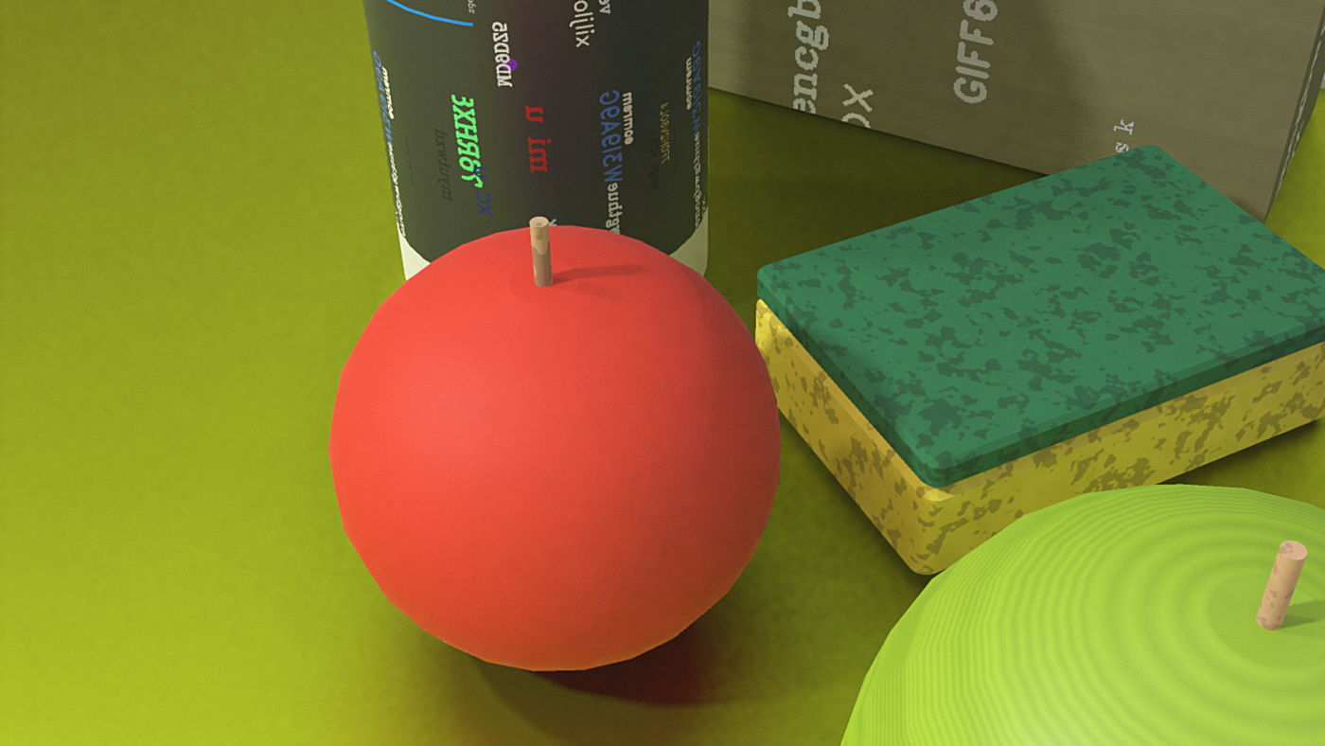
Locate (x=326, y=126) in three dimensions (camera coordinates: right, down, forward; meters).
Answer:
(-0.079, -0.058, 0.373)

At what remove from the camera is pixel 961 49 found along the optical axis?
0.344 metres

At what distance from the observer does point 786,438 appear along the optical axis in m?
0.289

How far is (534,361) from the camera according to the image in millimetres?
213

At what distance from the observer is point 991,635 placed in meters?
0.166

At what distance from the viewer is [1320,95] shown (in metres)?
0.376

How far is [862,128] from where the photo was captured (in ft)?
1.209

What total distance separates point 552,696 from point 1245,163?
0.184 metres

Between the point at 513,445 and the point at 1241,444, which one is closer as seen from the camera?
the point at 513,445

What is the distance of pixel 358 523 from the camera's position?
0.738ft

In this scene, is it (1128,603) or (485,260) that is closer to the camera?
(1128,603)

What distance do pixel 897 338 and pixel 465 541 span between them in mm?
90

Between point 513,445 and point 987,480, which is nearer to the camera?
point 513,445

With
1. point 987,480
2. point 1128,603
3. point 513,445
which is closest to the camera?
point 1128,603

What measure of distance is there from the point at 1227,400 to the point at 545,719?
12.7 cm

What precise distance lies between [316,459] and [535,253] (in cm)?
8.8

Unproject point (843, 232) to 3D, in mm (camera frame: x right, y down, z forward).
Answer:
(38, -30, 338)

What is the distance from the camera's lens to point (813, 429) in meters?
0.281

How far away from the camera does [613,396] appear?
0.697 feet

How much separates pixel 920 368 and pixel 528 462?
8.1 centimetres

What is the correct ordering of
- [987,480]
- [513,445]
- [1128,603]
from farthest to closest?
[987,480] → [513,445] → [1128,603]

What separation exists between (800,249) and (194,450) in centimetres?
12.8

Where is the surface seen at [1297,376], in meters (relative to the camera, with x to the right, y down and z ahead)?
(0.110, 0.001, 0.276)
